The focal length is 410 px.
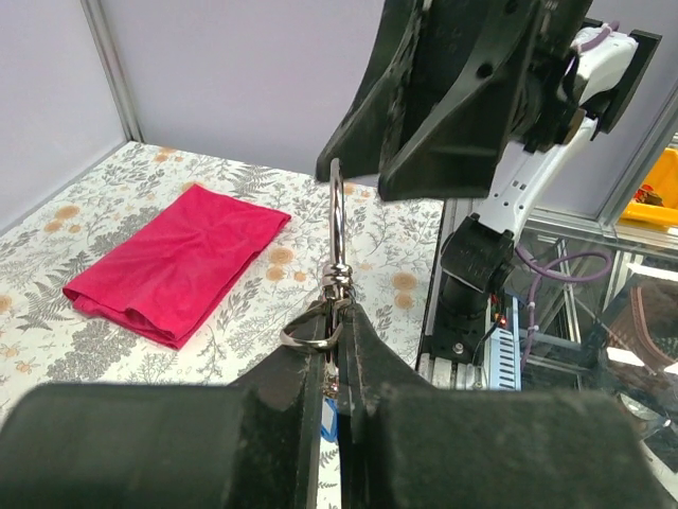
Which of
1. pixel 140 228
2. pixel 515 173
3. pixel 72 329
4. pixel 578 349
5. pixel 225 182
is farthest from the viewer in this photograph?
pixel 578 349

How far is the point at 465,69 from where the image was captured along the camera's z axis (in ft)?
0.641

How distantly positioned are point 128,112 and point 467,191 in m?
0.923

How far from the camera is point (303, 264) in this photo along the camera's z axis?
2.172 ft

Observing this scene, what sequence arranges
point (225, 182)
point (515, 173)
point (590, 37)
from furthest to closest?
point (225, 182)
point (515, 173)
point (590, 37)

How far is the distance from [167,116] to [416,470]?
3.324 feet

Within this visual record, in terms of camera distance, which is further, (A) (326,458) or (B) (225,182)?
(B) (225,182)

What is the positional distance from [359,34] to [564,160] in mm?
414

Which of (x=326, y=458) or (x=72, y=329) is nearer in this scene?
(x=326, y=458)

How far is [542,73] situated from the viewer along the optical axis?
0.286m

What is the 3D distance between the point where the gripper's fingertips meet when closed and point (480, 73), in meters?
0.136

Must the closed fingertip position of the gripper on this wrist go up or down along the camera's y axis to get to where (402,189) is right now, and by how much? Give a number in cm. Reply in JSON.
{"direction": "up", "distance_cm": 5.1}

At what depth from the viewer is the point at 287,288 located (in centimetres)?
62.3

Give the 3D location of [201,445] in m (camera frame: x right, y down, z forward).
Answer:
(-0.010, 0.014, 0.030)

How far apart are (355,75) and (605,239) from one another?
0.548 meters

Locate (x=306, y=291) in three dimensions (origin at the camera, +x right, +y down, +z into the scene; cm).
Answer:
(-5.3, 4.6, 62.3)

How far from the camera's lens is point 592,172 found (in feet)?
2.406

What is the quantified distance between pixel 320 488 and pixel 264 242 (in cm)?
38.0

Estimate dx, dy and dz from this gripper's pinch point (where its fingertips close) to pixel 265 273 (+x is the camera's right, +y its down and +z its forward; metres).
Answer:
(-0.115, 0.001, 0.495)

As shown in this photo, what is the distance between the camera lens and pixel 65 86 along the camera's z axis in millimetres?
769

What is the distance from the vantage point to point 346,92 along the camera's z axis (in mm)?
771

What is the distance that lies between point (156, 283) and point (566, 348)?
987mm

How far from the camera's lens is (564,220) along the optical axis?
778mm

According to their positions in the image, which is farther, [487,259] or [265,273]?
[265,273]

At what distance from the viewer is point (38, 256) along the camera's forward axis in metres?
0.649

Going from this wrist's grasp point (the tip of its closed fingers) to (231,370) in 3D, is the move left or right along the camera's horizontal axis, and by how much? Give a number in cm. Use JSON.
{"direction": "left", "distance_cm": 13.6}

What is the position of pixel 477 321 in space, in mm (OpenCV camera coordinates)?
(192, 87, 581)
